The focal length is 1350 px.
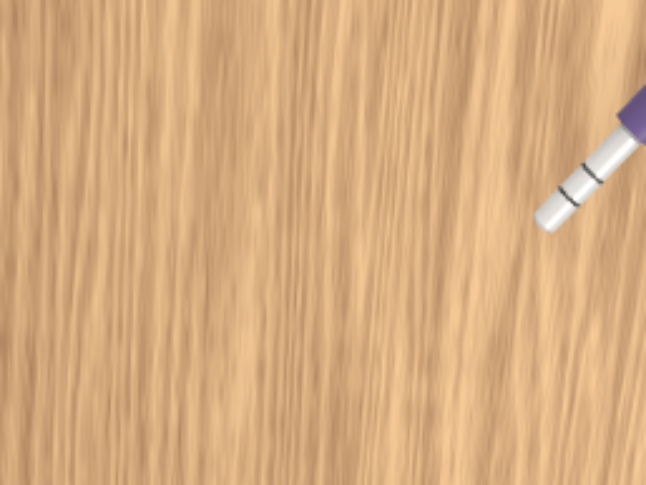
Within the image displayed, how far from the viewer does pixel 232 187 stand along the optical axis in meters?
0.323

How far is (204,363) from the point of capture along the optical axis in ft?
1.098

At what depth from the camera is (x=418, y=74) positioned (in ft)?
1.011

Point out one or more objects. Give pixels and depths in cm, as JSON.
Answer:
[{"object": "plug", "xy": [634, 131], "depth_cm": 29.1}]

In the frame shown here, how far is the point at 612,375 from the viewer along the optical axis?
31.7 centimetres
